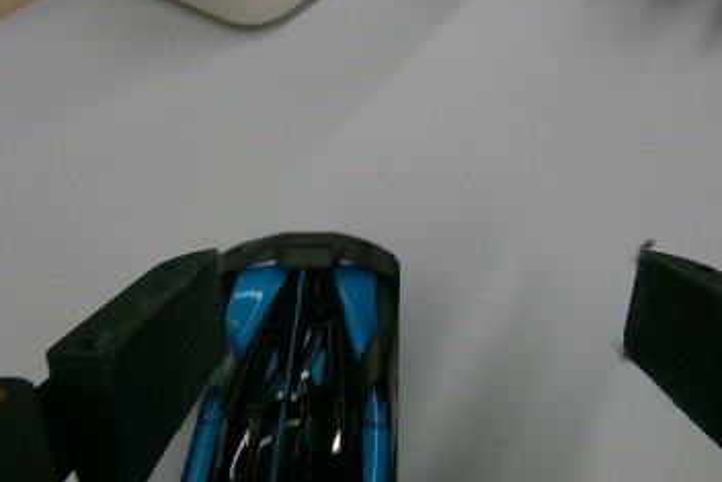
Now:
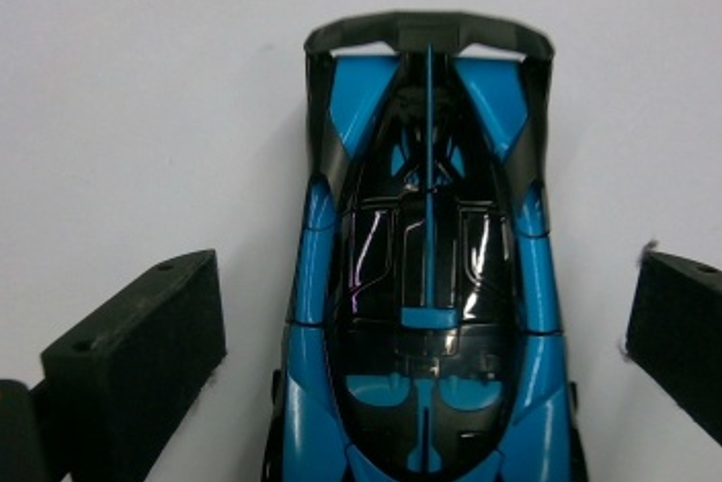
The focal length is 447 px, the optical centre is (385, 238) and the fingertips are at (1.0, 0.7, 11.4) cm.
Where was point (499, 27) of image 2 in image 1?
[360, 247]
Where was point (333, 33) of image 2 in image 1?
[233, 256]
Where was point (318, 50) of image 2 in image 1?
[222, 269]
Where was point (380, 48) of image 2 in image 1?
[273, 263]
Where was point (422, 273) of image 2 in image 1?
[269, 477]
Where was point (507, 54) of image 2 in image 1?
[368, 268]
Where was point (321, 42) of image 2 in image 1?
[223, 263]
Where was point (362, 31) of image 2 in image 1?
[256, 252]
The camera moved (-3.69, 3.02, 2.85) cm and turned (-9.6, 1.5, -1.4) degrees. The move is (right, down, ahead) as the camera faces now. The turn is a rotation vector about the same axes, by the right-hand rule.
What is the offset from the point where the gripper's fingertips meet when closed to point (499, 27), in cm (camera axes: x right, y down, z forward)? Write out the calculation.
In image 1: (360, 247)
Lens distortion: small
Corrected for the turn = (360, 247) rotated by (9.6, -1.5, 1.4) degrees = (349, 171)
Parallax in x = 349 - 499 = -150 px
Pixels from centre = 349 - 385 = -36 px
Depth = (focal length * move right - pixels from centre * move ahead) / parallax = (447 * (-3.69) - (-36) * 2.85) / (-150) = (-1649.43 - (-102.6)) / (-150) = -1546.83 / (-150) = 10.3 cm
Right of the camera = (x - centre x) * depth / focal length = (499 - 385) * 10.3 / 447 = 2.6 cm
Down from the camera = (y - centre y) * depth / focal length = (27 - 238) * 10.3 / 447 = -4.9 cm
From the fingertips = (right, down, depth) - fingertips = (2.6, -4.9, 10.3) - (1.0, 0.7, 11.4) = (1.6, -5.6, -1.1) cm
Between the fingers? no
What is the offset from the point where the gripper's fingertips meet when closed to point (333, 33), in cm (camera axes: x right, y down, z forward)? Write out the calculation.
In image 1: (233, 256)
Lens distortion: small
Corrected for the turn = (233, 256) rotated by (9.6, -1.5, 1.4) degrees = (219, 177)
Parallax in y = 177 - 33 = 144 px
Pixels from centre = 177 - 238 = -61 px
Depth = (focal length * move down - pixels from centre * move ahead) / parallax = (447 * 3.02 - (-61) * 2.85) / 144 = (1349.94 - (-173.85)) / 144 = 1523.79 / 144 = 10.6 cm
Right of the camera = (x - centre x) * depth / focal length = (333 - 385) * 10.6 / 447 = -1.2 cm
Down from the camera = (y - centre y) * depth / focal length = (33 - 238) * 10.6 / 447 = -4.9 cm
From the fingertips = (right, down, depth) - fingertips = (-1.2, -4.9, 10.6) - (1.0, 0.7, 11.4) = (-2.2, -5.6, -0.8) cm
Between the fingers? no
